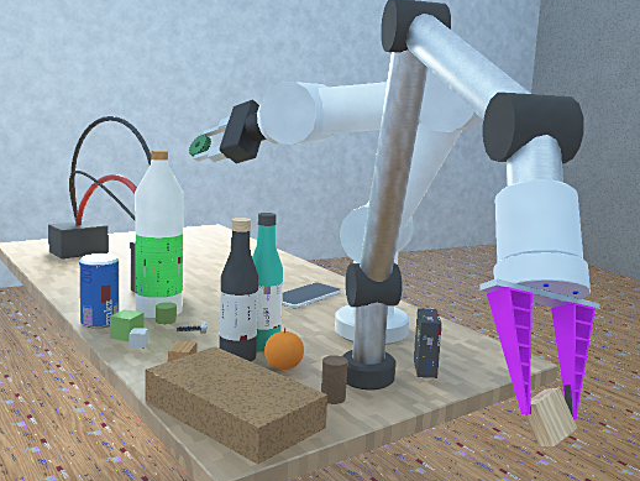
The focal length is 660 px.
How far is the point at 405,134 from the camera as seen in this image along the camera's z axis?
2.841ft

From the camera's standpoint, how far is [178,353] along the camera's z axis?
3.521 ft

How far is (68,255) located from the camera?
1.660m

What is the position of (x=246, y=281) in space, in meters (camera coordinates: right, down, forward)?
(-0.115, 0.064, 1.055)

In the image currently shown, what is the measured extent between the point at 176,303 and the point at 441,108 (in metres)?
0.624

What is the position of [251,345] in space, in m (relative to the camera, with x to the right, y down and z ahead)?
(-0.110, 0.169, 1.087)

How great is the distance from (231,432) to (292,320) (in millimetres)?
472

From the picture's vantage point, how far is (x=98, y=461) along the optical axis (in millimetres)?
2081

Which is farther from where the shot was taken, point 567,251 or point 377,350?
point 377,350

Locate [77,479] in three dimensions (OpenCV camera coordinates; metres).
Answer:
(-0.698, 0.687, 1.992)

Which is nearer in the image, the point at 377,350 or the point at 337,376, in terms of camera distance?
the point at 337,376

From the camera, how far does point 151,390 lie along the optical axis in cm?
93.4

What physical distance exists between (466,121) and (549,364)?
44.1cm

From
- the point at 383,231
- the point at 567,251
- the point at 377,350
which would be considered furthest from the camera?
the point at 377,350

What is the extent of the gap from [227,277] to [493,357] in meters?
0.478

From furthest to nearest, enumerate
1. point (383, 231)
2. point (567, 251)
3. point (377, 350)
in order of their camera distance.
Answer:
point (377, 350), point (383, 231), point (567, 251)

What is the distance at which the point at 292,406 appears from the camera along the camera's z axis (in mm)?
844

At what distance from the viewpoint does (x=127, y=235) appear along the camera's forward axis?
1.927 meters

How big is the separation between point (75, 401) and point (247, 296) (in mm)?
1658

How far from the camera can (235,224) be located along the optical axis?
3.439 feet

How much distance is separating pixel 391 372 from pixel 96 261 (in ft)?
1.818

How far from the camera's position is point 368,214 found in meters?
0.943
